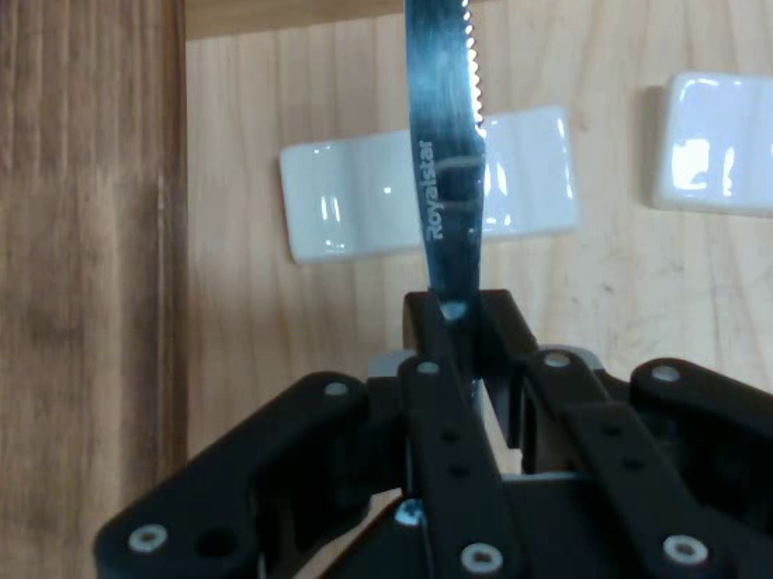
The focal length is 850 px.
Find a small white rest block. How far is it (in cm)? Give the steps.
Pixel: (714, 167)
Edge pixels: (712, 210), (722, 75)
Span in the image = sqrt((722 - 712)**2 + (210 - 75)**2) = 135 px
True span ~ 4.3 cm
Distance = focal length * true span / span in the image = 850 * 4.3 / 135 = 27.1 cm
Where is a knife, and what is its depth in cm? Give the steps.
Pixel: (443, 80)
Edge pixels: (409, 117), (480, 111)
Span in the image = sqrt((480 - 409)**2 + (117 - 111)**2) = 71 px
True span ~ 1.5 cm
Distance = focal length * true span / span in the image = 850 * 1.5 / 71 = 18.0 cm
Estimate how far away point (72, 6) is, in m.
0.23
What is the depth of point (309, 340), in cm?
31.1
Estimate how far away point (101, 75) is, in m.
0.23
